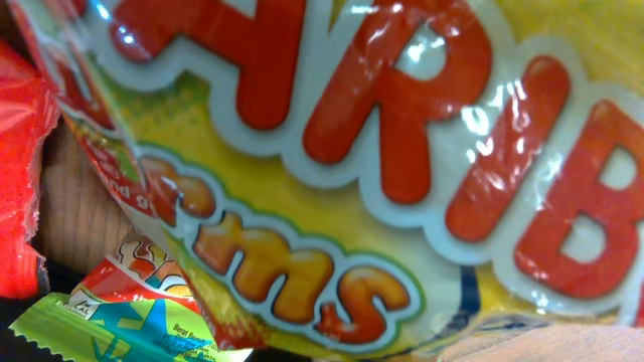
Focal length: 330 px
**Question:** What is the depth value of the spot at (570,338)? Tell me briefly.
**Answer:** 9.9 cm, roughly.

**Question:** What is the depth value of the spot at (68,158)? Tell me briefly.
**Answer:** 10.7 cm, roughly.

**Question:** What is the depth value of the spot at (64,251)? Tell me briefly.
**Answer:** 13.7 cm, roughly.

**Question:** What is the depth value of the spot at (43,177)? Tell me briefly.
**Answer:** 11.5 cm, roughly.

